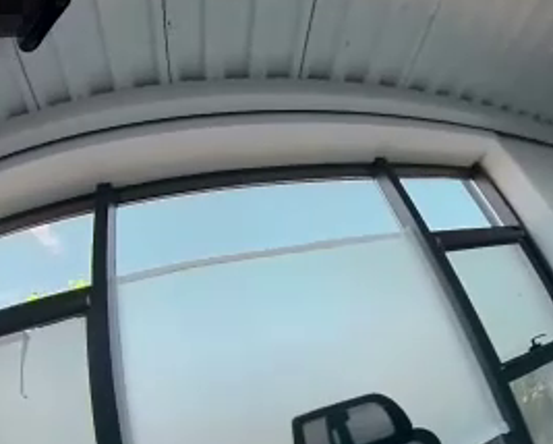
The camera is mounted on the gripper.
sensor-to-surface at column 183, row 86 distance: 6 feet
sensor-to-surface at column 293, row 241 distance: 5 feet
sensor-to-surface at column 315, row 214 distance: 6 feet
sensor-to-surface at column 400, row 386 distance: 4 feet
sensor-to-surface at column 201, row 125 distance: 5 feet
sensor-to-surface at column 458, row 287 distance: 5 feet
viewer distance to the surface at column 133, row 63: 5 feet
